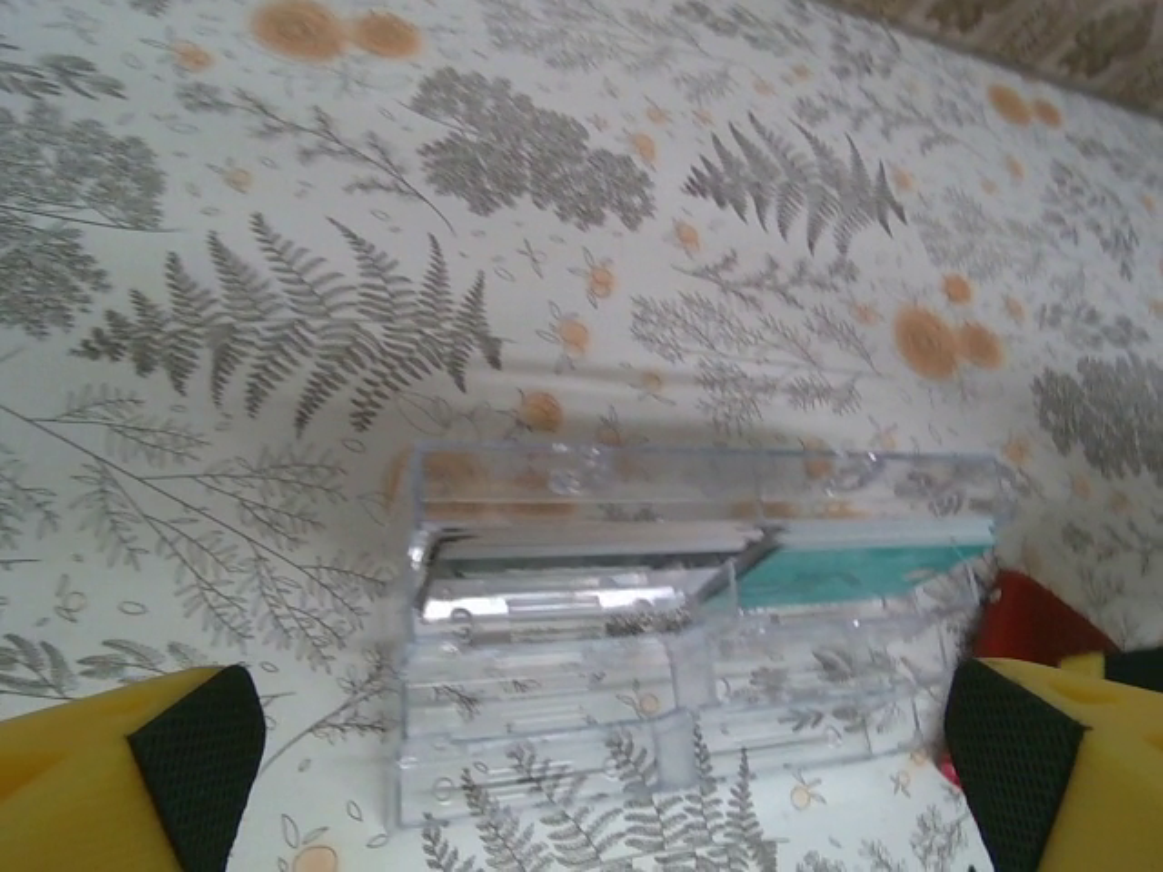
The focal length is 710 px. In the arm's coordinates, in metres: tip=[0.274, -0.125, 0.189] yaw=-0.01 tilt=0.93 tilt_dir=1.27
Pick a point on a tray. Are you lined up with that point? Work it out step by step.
Tray: pixel (547, 729)
Going straight down, the gripper lands at: (421, 735)
Offset right in the picture: about 0.046 m
Offset up in the picture: about 0.001 m
Picture right, in the arm's axes = (cos(yaw), sin(yaw)) = (cos(-0.01), sin(-0.01)) = (1.000, -0.010)
Picture up, in the arm's axes = (-sin(yaw), cos(yaw)) = (0.010, 1.000)
Move = offset right * picture right + offset up * picture up = 0.046 * (1.000, -0.010) + 0.001 * (0.010, 1.000) = (0.046, 0.001) m
New position = tip + move = (0.274, -0.125) + (0.046, 0.001) = (0.320, -0.124) m
Length of the move = sqrt(0.046^2 + 0.001^2) = 0.046 m
Lined up (within 0.02 m)? 0.046 >= 0.02, so no
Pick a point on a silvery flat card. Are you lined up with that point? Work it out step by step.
Silvery flat card: pixel (566, 589)
Going straight down, the gripper lands at: (421, 735)
Offset right in the picture: about 0.030 m
Offset up in the picture: about 0.037 m
Picture right, in the arm's axes = (cos(yaw), sin(yaw)) = (cos(-0.01), sin(-0.01)) = (1.000, -0.010)
Picture up, in the arm's axes = (-sin(yaw), cos(yaw)) = (0.010, 1.000)
Move = offset right * picture right + offset up * picture up = 0.030 * (1.000, -0.010) + 0.037 * (0.010, 1.000) = (0.030, 0.037) m
New position = tip + move = (0.274, -0.125) + (0.030, 0.037) = (0.304, -0.088) m
Length of the move = sqrt(0.030^2 + 0.037^2) = 0.048 m
Lined up (within 0.02 m)? 0.048 >= 0.02, so no
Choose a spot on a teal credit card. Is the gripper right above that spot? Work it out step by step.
Teal credit card: pixel (854, 573)
Going straight down, the gripper lands at: (421, 735)
Offset right in the picture: about 0.127 m
Offset up in the picture: about 0.046 m
Picture right, in the arm's axes = (cos(yaw), sin(yaw)) = (cos(-0.01), sin(-0.01)) = (1.000, -0.010)
Picture up, in the arm's axes = (-sin(yaw), cos(yaw)) = (0.010, 1.000)
Move = offset right * picture right + offset up * picture up = 0.127 * (1.000, -0.010) + 0.046 * (0.010, 1.000) = (0.127, 0.045) m
New position = tip + move = (0.274, -0.125) + (0.127, 0.045) = (0.401, -0.080) m
Length of the move = sqrt(0.127^2 + 0.045^2) = 0.135 m
Lined up (within 0.02 m)? 0.135 >= 0.02, so no
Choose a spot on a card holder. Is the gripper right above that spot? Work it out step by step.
Card holder: pixel (687, 667)
Going straight down, the gripper lands at: (421, 735)
Offset right in the picture: about 0.104 m
Offset up in the picture: about 0.025 m
Picture right, in the arm's axes = (cos(yaw), sin(yaw)) = (cos(-0.01), sin(-0.01)) = (1.000, -0.010)
Picture up, in the arm's axes = (-sin(yaw), cos(yaw)) = (0.010, 1.000)
Move = offset right * picture right + offset up * picture up = 0.104 * (1.000, -0.010) + 0.025 * (0.010, 1.000) = (0.104, 0.024) m
New position = tip + move = (0.274, -0.125) + (0.104, 0.024) = (0.378, -0.101) m
Length of the move = sqrt(0.104^2 + 0.024^2) = 0.107 m
Lined up (within 0.02 m)? 0.107 >= 0.02, so no
